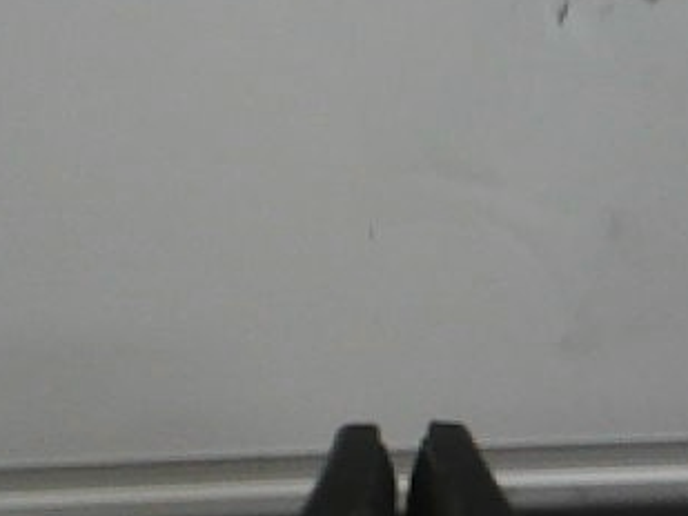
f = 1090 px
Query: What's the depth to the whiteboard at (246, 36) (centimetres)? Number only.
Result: 22.2
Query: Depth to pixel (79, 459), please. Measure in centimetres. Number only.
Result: 26.5
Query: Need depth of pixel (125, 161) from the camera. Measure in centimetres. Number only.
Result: 23.5
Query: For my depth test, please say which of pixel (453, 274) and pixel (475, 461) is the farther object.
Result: pixel (453, 274)
